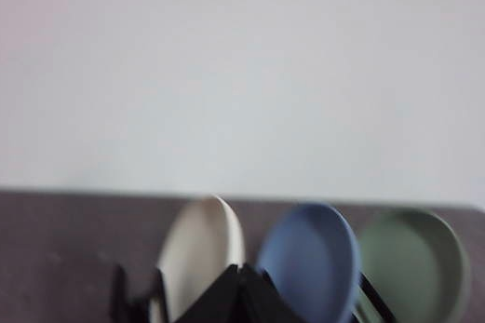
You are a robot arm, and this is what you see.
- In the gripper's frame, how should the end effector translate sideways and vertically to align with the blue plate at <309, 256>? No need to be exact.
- 3 in to the right; 7 in down
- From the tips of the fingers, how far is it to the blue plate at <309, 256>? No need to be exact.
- around 16 in
